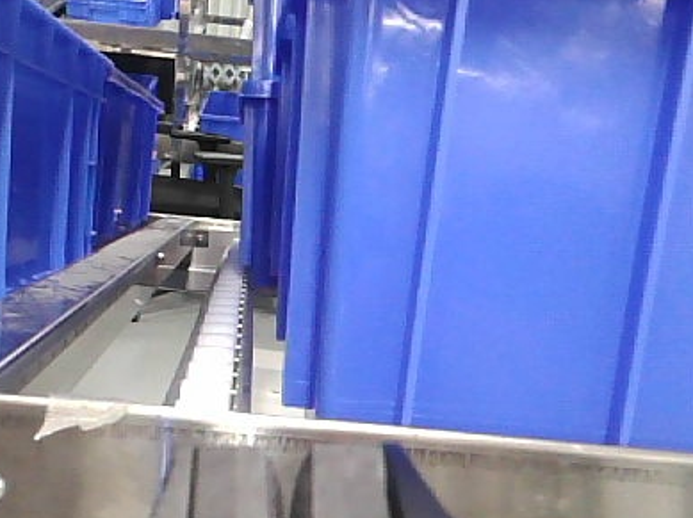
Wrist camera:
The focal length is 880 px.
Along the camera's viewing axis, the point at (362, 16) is 26 centimeters out.
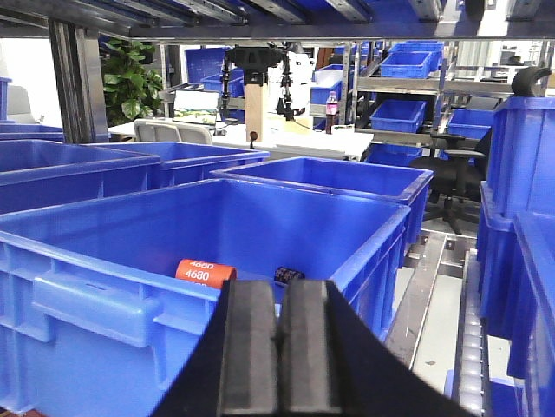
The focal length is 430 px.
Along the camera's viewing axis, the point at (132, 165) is 72 centimeters out.
